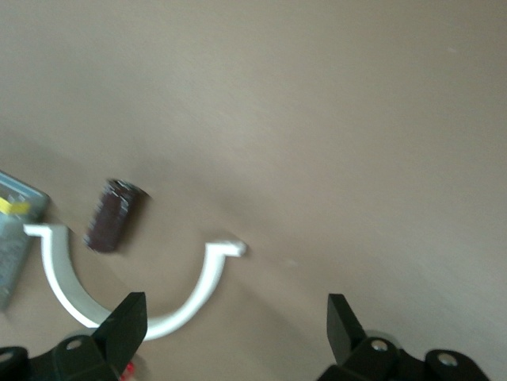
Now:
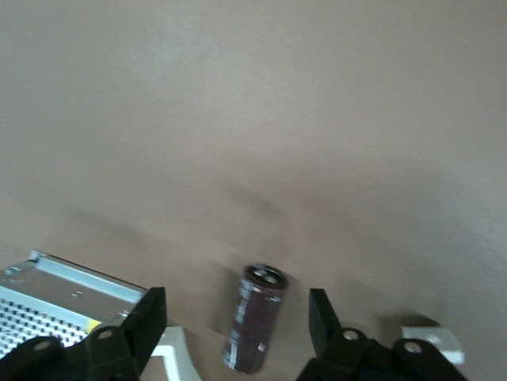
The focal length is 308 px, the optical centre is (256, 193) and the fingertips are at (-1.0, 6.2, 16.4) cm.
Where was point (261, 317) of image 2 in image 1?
[115, 212]
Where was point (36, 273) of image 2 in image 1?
out of view
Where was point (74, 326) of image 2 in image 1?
out of view
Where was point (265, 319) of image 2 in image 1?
[117, 213]
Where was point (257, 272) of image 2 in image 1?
[121, 183]
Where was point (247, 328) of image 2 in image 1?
[103, 217]
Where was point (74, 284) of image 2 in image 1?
out of view
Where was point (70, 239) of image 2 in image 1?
out of view
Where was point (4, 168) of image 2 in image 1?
out of view
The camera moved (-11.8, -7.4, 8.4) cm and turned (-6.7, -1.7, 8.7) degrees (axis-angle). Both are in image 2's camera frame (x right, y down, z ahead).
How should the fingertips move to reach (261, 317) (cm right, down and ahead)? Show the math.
Same point in image 1: (115, 212)
Lens distortion: small
With the camera's turn undone = (115, 212) rotated by (6.7, 1.7, -8.7) degrees = (128, 196)
Disparity in x = 128 - 261 = -133 px
Pixels from centre = 128 - 256 = -128 px
Depth = (focal length × move right - pixels from centre × move ahead) / disparity = (308 × (-11.8) - (-128) × 8.4) / (-133) = (-3634.4 - (-1075.2)) / (-133) = -2559.2 / (-133) = 19.2 cm
Right of the camera = (x - centre x) × depth / focal length = (261 - 256) × 19.2 / 308 = 0.3 cm
Down from the camera = (y - centre y) × depth / focal length = (317 - 193) × 19.2 / 308 = 7.7 cm
Offset = (right, down, depth) - fingertips = (0.3, 7.7, 19.2) - (-1.0, 6.2, 16.4) = (1.3, 1.5, 2.8) cm
Between the fingers? no
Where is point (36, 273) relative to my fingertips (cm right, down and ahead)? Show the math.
Same point in image 1: out of view, so can't triangulate
Estimated depth ≈ 21.6 cm
Right of the camera ≈ -15.6 cm
Down from the camera ≈ 5.6 cm
Offset = (right, down, depth) - fingertips = (-15.6, 5.6, 21.6) - (-1.0, 6.2, 16.4) = (-14.6, -0.6, 5.2) cm
Between the fingers? no
